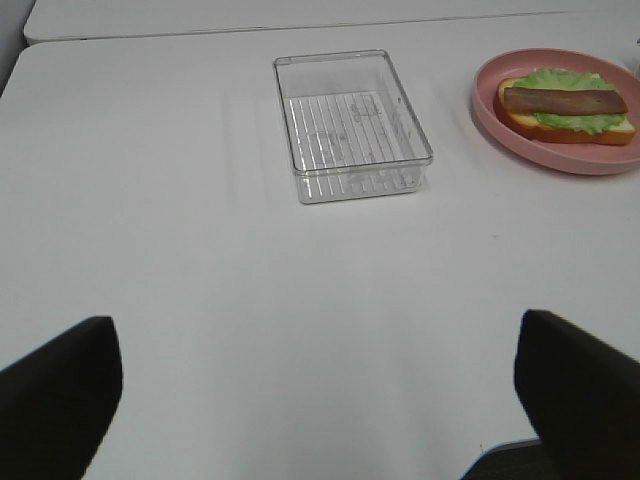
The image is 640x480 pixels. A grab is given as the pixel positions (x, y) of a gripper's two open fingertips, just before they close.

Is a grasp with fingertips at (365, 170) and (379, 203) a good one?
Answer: Yes

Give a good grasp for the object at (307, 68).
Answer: [[276, 149], [298, 146]]

